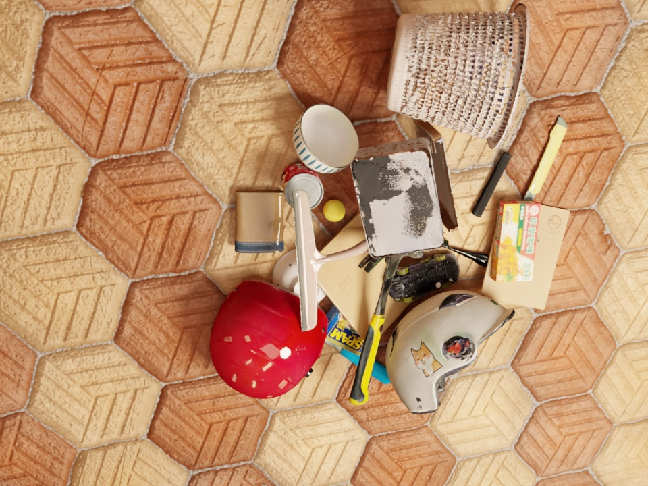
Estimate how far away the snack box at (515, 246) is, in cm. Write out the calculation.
Edges: (520, 201), (510, 282)
Physical span ≈ 15.6 cm
Span in pixels = sqrt((520 - 510)^2 + (282 - 201)^2) = 82 px
Focal length ≈ 620 px
Depth = focal length * physical span / span in pixels = 620 * 15.6 / 82 = 118.0 cm
